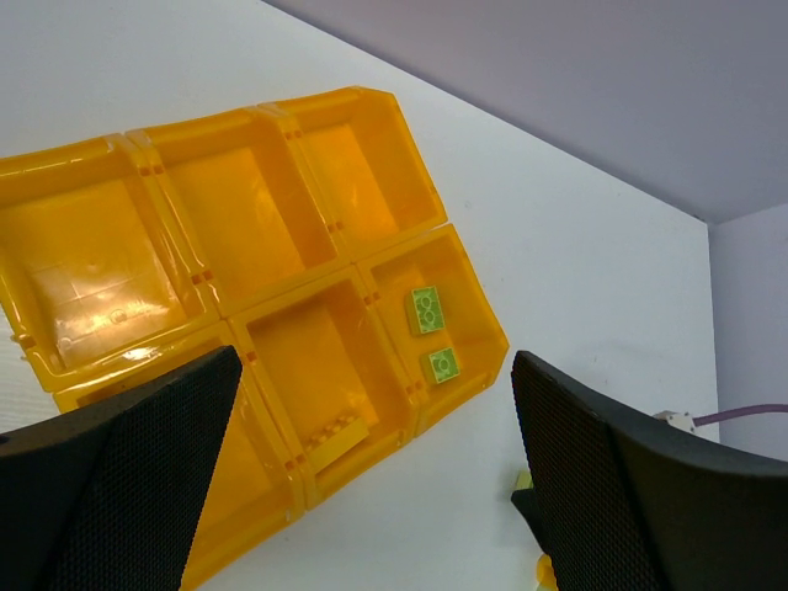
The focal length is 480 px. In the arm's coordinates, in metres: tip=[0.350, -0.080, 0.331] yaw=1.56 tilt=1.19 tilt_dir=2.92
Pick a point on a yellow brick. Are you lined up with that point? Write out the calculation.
Yellow brick: at (333, 443)
Where the gripper would land, going straight down: (216, 398)
Offset right in the image ≈ 0.100 m
Offset up in the image ≈ -0.037 m
Image right, in the arm's axes = (cos(yaw), sin(yaw)) = (cos(1.56), sin(1.56)) = (0.011, 1.000)
Image up, in the arm's axes = (-sin(yaw), cos(yaw)) = (-1.000, 0.011)
Move = offset right × image right + offset up × image up = 0.100 × (0.011, 1.000) + (-0.037) × (-1.000, 0.011) = (0.038, 0.100) m
Goal = tip + move = (0.350, -0.080) + (0.038, 0.100) = (0.388, 0.020) m
Distance to move = √(0.038² + 0.100²) = 0.107 m
Lined up (within 0.02 m)? 0.107 ≥ 0.02, so no
